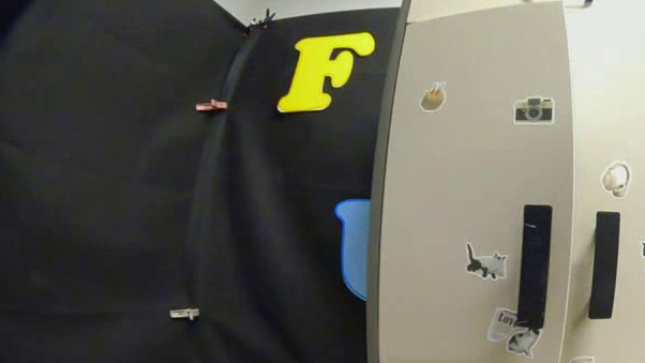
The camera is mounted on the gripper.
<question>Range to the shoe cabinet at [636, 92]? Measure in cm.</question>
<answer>28.4 cm</answer>
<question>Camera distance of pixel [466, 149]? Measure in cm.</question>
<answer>35.5 cm</answer>
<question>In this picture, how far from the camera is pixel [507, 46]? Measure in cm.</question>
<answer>33.1 cm</answer>
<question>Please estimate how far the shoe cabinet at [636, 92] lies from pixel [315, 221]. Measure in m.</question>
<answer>0.838 m</answer>
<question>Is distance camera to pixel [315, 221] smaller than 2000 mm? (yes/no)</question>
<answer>yes</answer>
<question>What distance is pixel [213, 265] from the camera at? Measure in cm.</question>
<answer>103.8 cm</answer>
